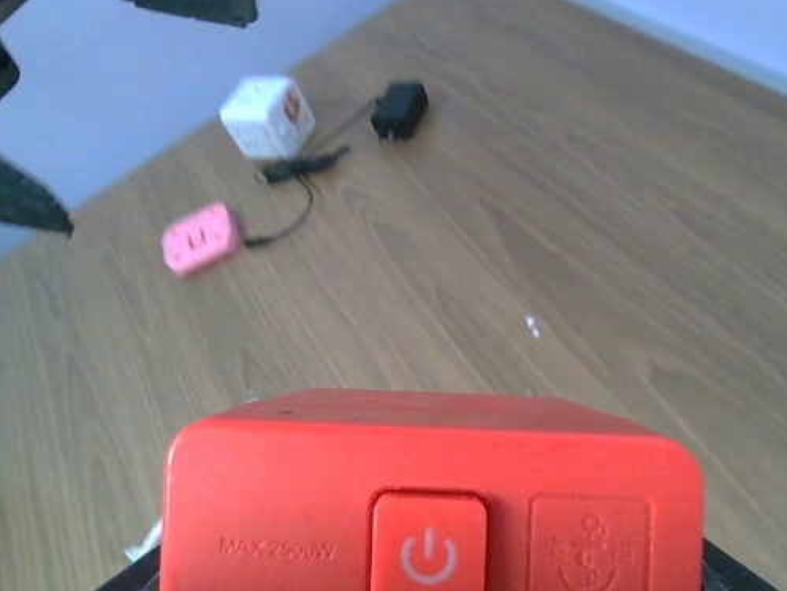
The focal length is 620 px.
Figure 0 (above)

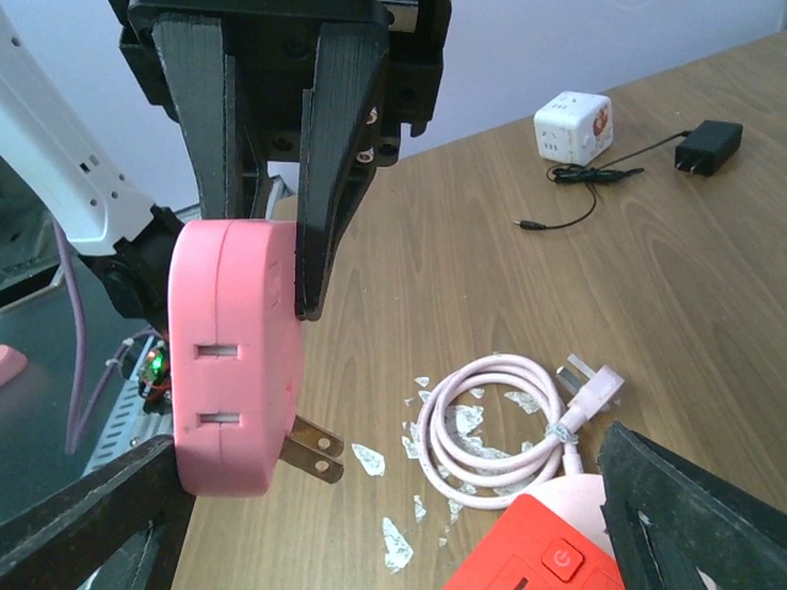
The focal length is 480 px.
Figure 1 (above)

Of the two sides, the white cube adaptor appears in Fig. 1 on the right.
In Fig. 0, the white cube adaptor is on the left.
